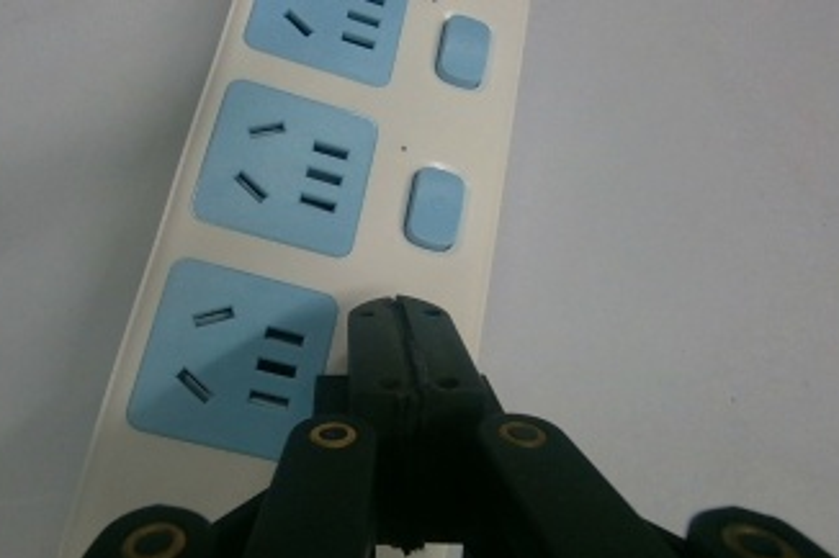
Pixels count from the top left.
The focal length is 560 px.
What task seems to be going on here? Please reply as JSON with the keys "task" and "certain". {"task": "possibly pressing a switch on the power strip with the closed gripper", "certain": false}
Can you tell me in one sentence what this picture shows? A black gripper with its jaws closed is held over a white power strip with light blue sockets and switches, lying on a plain pale surface.
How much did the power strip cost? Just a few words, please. Can't tell from the photo.
Please give distance of the blue switches at (x=438, y=204) from the power strip at (x=274, y=194). 3.6 centimeters
Tell me how wide the blue switches at (x=438, y=204) is. 1.3 centimeters
